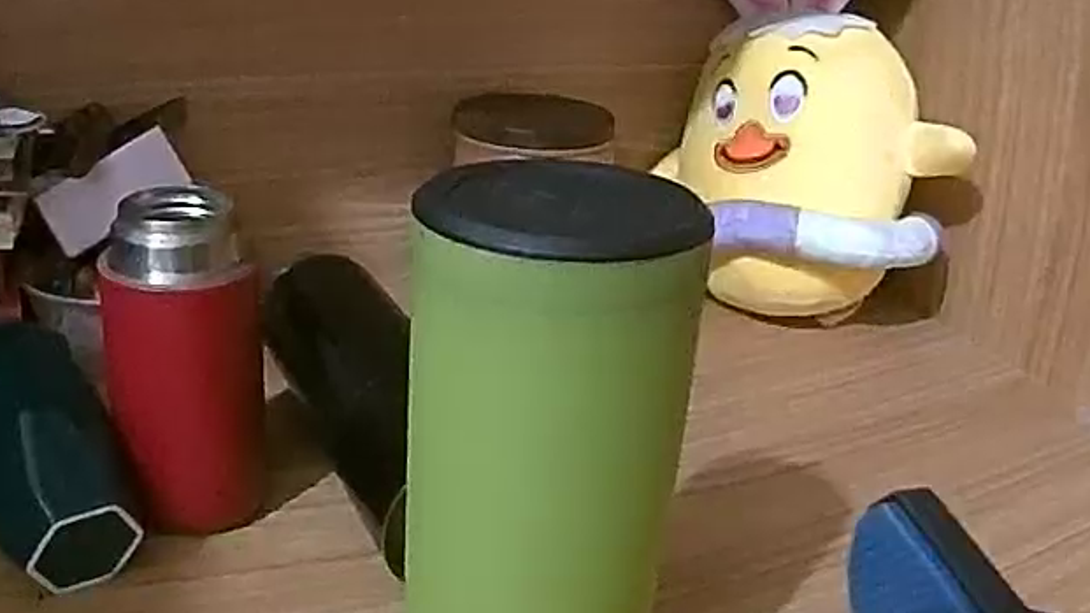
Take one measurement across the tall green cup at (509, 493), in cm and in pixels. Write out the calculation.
Actual size ≈ 5.8 cm
Endpoints: (408, 490), (669, 498)
Apparent size = sqrt((669 - 408)^2 + (498 - 490)^2) = 261 px
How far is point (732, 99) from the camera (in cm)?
59.3
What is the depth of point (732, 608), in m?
0.360
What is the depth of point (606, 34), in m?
0.652
